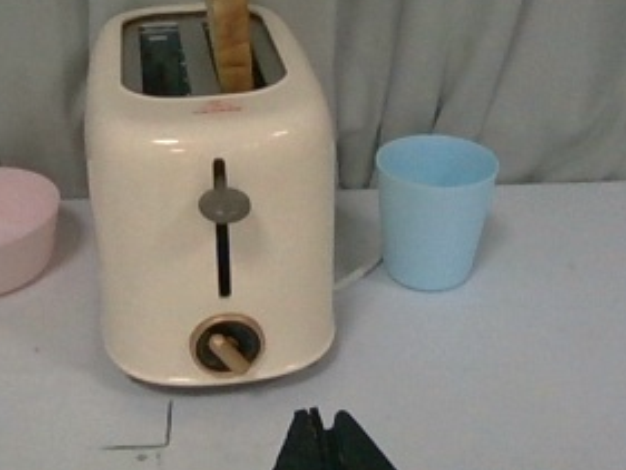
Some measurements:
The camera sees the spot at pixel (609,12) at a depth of 63.3 cm.
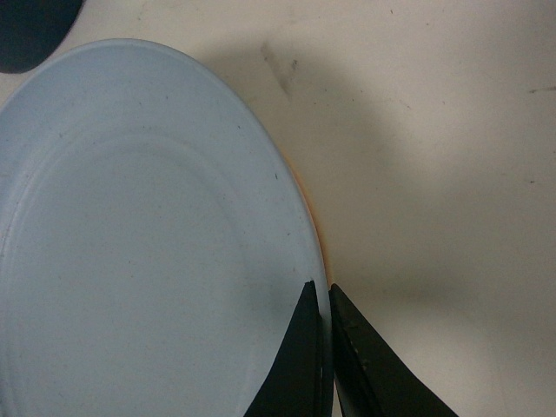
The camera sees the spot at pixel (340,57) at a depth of 17.1 cm.
